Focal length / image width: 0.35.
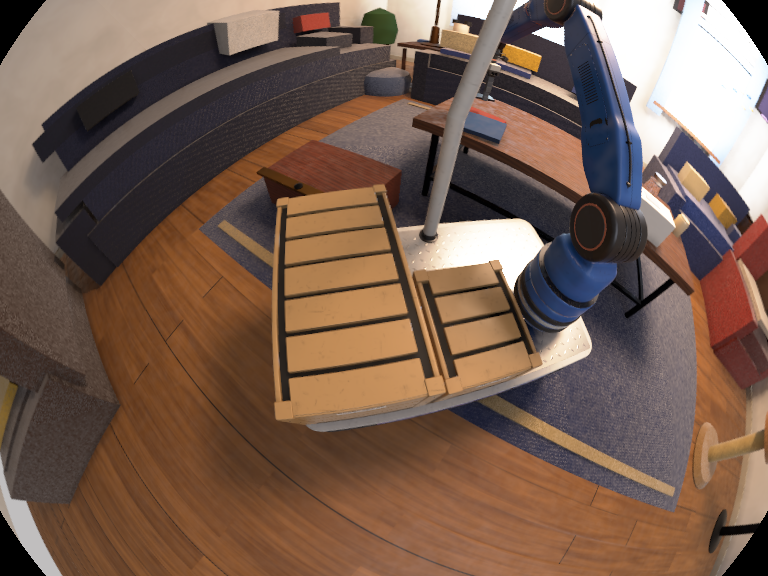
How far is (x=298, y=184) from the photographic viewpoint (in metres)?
0.983

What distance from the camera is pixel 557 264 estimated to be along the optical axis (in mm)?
503

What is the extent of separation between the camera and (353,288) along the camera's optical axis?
0.490 metres

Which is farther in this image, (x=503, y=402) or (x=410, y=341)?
(x=503, y=402)

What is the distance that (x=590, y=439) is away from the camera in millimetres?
701

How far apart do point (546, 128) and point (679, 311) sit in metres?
1.531

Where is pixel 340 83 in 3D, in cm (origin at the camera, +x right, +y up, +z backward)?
(-37.0, 173.8, -179.3)

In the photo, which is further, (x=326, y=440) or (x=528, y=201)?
(x=528, y=201)

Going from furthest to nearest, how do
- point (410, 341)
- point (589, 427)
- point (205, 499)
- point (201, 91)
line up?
point (201, 91) → point (589, 427) → point (205, 499) → point (410, 341)

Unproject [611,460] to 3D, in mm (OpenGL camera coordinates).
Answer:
(913, -693, -632)

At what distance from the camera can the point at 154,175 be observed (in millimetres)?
1005

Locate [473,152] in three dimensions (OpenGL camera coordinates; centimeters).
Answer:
(60.8, 92.0, -159.0)

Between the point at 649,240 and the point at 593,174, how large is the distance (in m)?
0.702

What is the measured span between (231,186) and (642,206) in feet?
6.619

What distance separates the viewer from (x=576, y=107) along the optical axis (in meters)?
1.335

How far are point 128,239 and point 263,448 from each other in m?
1.387

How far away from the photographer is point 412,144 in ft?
5.204

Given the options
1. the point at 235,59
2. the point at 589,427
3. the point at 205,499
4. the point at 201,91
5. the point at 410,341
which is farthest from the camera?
the point at 235,59

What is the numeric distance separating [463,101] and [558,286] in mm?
443

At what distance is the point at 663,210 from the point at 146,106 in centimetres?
305.6

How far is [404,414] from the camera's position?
0.540 metres

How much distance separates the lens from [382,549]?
1.774 ft
